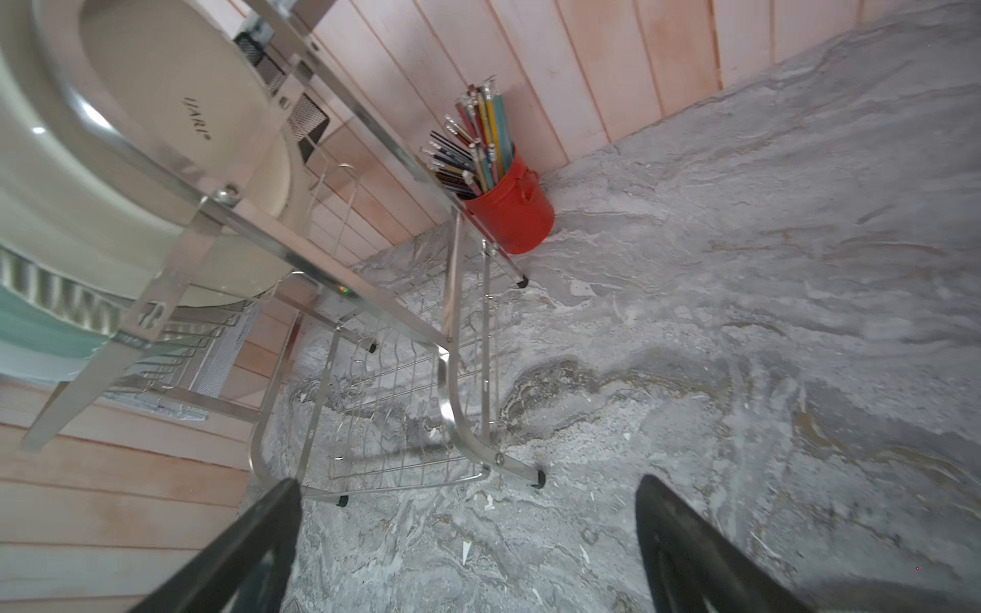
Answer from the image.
claw tip to the steel dish rack at (x=400, y=390) distance: 45.0 centimetres
